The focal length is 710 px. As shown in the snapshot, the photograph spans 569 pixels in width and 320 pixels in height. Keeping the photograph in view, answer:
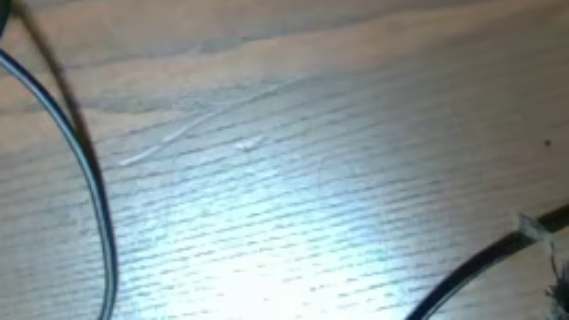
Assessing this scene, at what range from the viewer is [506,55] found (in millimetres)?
257

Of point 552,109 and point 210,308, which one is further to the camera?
point 210,308

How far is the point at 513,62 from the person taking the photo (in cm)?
25.8

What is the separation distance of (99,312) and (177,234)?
0.165 ft

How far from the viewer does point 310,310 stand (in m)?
0.295

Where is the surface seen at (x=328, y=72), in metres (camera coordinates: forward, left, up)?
(0.261, -0.016, 0.032)

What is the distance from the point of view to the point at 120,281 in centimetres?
29.3

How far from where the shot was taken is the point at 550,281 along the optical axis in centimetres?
28.7

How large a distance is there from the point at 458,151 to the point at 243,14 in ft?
0.312

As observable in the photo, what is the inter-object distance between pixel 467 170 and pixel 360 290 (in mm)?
64

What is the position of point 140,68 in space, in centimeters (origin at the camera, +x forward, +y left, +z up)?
(26.1, 5.4, 3.5)

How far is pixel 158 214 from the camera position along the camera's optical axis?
28.2 cm

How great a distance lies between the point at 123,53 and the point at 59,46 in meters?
0.024

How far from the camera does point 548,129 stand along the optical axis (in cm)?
26.6

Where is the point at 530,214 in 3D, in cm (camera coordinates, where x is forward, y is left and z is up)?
(27.8, -9.2, -2.0)

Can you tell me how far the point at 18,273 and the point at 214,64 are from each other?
0.401 ft

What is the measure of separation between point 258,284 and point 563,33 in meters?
0.149

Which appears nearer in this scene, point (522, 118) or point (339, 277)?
point (522, 118)

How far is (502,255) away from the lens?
0.284 meters

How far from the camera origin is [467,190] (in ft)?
0.903
